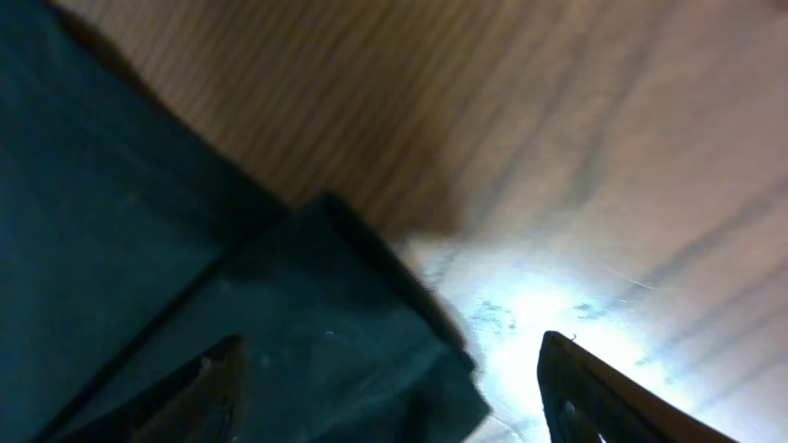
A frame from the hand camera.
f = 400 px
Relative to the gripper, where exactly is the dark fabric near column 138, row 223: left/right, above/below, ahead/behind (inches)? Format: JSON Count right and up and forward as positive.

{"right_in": -3.5, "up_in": 0.5, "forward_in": 2.1}

